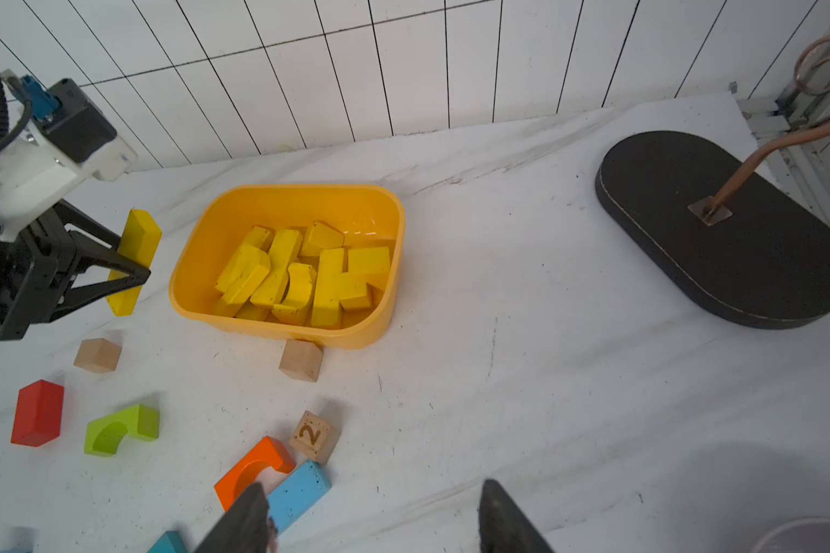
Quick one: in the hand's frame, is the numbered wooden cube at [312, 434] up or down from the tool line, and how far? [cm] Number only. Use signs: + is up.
-15.7
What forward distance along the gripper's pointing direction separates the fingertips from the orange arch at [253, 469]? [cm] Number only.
16.5
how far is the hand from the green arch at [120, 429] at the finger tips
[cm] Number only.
39.6
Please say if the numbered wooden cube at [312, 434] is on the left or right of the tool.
left
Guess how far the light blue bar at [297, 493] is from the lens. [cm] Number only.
31.5
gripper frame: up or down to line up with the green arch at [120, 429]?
down
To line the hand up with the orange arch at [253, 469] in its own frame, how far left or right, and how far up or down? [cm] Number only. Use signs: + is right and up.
-10.7, -19.1
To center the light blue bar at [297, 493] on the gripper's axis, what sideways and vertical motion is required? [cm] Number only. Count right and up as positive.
-6.4, -19.6
